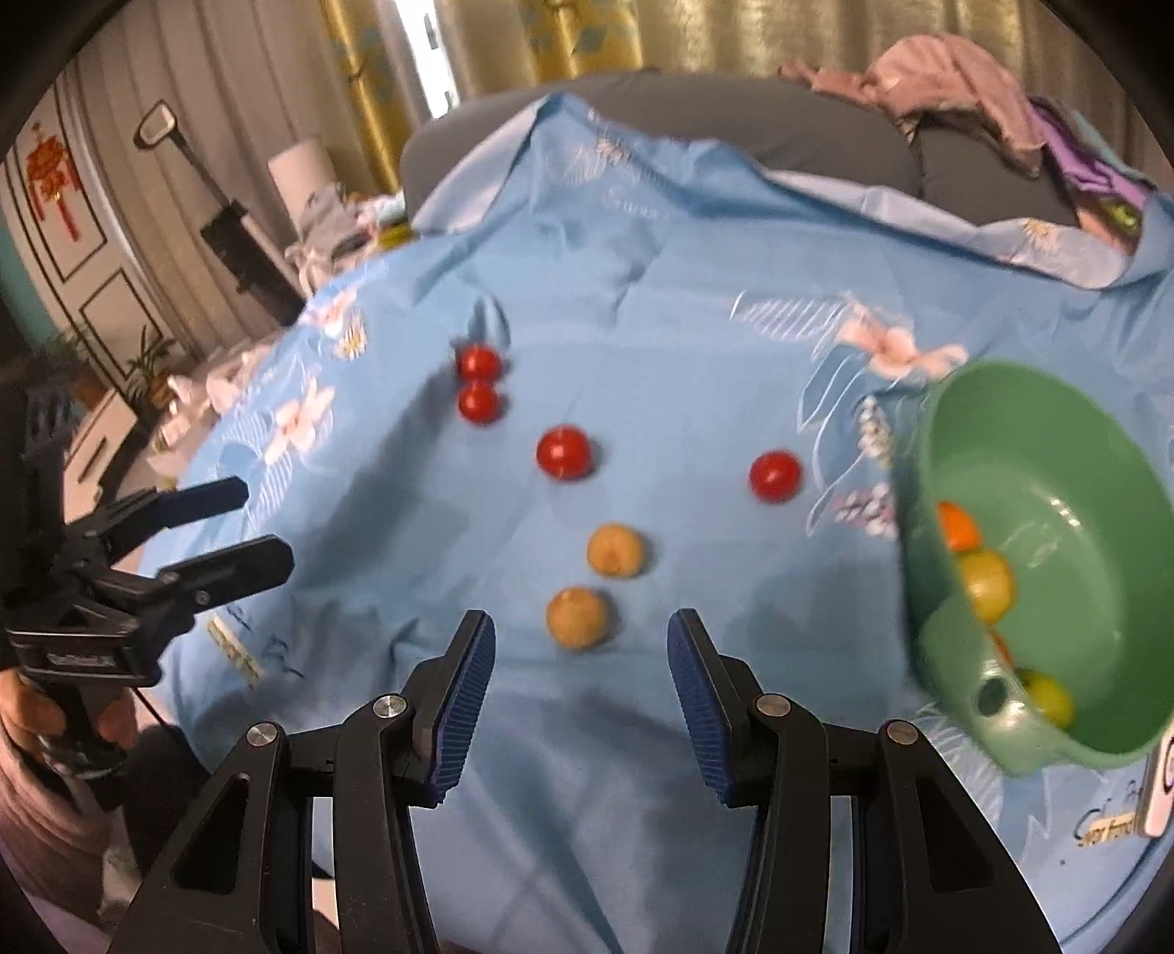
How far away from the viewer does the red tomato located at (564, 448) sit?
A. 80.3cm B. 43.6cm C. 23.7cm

C

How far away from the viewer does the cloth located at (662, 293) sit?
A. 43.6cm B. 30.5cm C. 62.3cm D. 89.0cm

B

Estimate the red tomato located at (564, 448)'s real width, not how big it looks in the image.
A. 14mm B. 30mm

B

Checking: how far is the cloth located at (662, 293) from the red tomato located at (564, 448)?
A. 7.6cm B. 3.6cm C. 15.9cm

C

